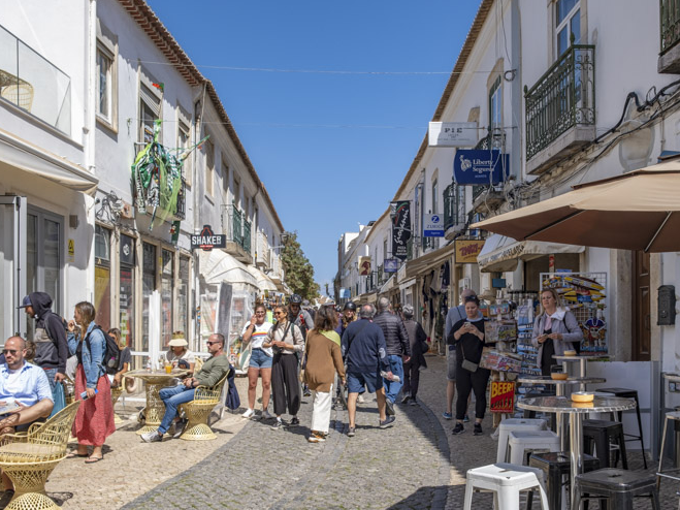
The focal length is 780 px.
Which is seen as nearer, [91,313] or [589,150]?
[91,313]

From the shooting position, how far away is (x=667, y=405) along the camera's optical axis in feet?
25.7

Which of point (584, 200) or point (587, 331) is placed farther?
point (587, 331)

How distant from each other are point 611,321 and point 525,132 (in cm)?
489

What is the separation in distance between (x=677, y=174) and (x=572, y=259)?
816 cm

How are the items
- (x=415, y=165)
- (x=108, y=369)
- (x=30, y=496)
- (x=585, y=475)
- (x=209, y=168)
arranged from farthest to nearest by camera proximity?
1. (x=415, y=165)
2. (x=209, y=168)
3. (x=108, y=369)
4. (x=30, y=496)
5. (x=585, y=475)

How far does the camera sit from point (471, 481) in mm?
4000

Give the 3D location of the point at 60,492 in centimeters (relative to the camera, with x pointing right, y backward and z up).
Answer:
(-233, -659, -199)

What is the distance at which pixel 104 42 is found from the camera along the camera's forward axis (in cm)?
1340

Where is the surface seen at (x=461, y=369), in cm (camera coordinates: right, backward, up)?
(151, -952, -142)

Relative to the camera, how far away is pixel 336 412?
39.0 feet

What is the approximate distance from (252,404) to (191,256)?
9.10m

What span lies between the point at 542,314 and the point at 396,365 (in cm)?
304

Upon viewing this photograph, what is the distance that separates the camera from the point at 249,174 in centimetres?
3051

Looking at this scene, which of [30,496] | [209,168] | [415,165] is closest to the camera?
[30,496]

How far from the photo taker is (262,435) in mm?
9713

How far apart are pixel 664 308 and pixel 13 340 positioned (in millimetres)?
6248

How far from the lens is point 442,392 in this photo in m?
14.4

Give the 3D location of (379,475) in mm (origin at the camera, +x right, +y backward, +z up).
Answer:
(370, -7235, -2078)

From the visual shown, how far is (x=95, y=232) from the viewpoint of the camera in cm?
1291

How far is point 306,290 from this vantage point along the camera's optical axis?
53.1 meters

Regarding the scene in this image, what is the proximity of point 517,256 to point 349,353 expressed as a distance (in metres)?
2.71

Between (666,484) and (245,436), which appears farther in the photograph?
(245,436)
